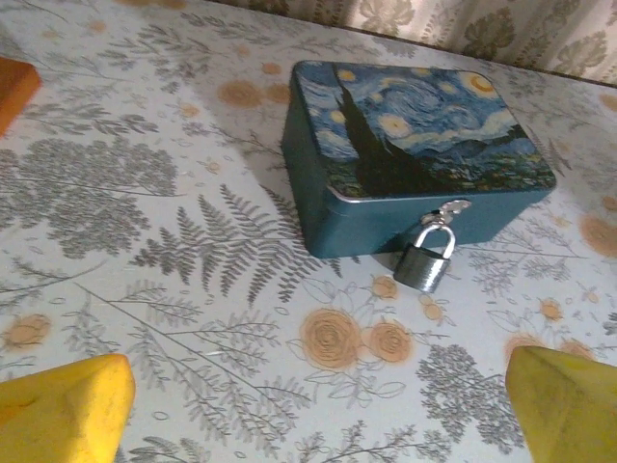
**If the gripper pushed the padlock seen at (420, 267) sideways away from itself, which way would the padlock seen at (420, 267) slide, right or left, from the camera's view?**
right

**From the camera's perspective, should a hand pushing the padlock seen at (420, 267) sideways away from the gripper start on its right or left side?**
left

